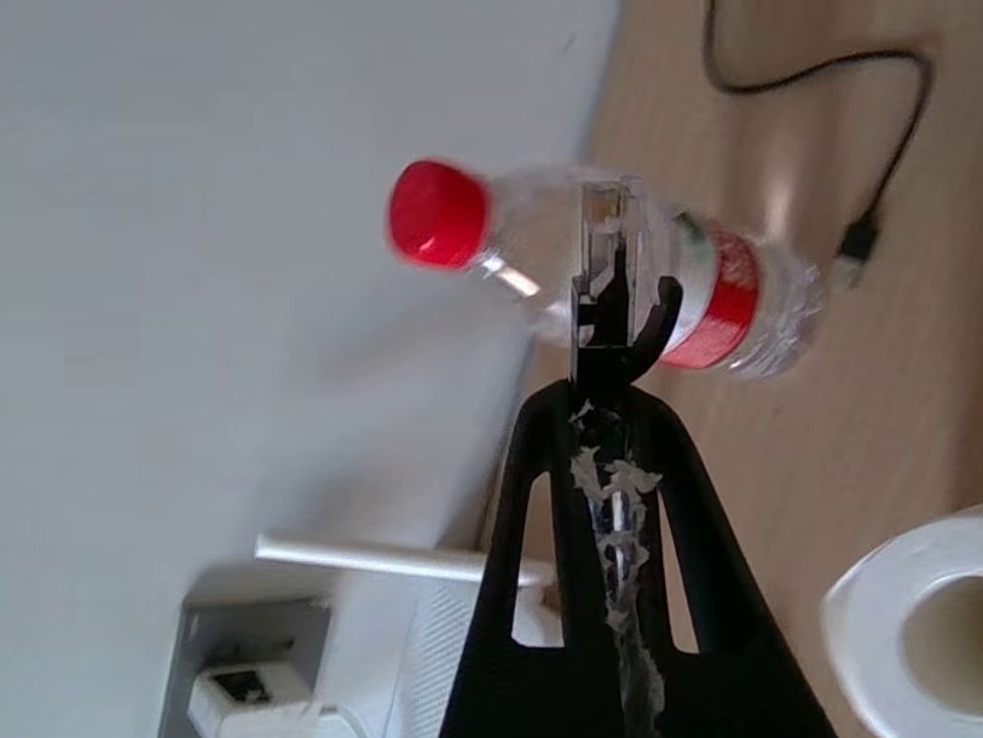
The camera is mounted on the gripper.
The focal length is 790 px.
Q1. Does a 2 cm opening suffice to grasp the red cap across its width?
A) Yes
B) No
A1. B) No

